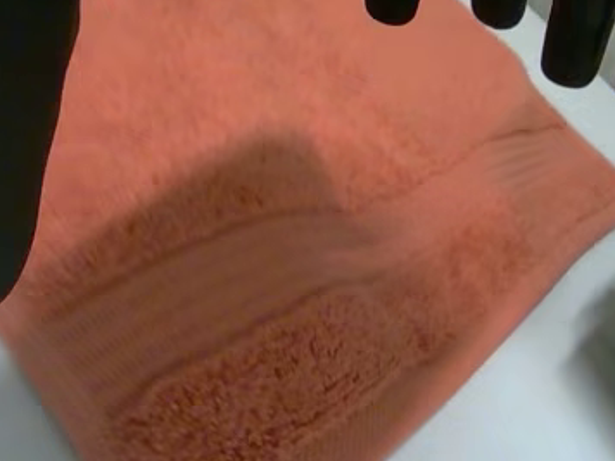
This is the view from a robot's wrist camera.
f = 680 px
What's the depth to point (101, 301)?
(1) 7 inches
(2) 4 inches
(1)
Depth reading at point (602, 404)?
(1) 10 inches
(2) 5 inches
(1)
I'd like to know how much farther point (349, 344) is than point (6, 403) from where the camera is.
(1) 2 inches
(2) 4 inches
(1)
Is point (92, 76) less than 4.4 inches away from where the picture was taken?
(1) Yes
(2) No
(2)
